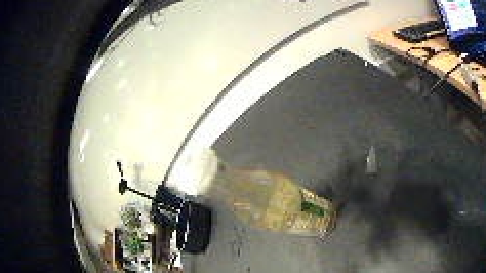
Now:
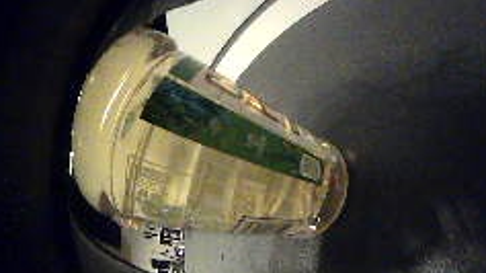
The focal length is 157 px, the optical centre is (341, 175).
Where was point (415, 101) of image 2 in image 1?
[337, 180]
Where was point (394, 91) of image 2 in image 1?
[330, 176]
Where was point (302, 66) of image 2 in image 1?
[284, 154]
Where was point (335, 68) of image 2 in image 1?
[304, 160]
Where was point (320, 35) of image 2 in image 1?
[290, 127]
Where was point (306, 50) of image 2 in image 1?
[283, 139]
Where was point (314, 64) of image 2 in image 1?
[292, 154]
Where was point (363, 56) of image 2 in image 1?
[317, 154]
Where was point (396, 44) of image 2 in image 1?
[331, 146]
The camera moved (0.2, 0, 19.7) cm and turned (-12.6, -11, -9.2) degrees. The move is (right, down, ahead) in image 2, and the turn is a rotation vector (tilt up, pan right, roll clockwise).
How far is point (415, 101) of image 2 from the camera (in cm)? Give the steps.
Match in image 1: (337, 180)
Lens distortion: too large to triangulate
Estimated depth ≈ 10.0 cm
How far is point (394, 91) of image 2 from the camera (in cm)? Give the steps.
Match in image 1: (330, 176)
Lens distortion: too large to triangulate
Estimated depth ≈ 11.1 cm
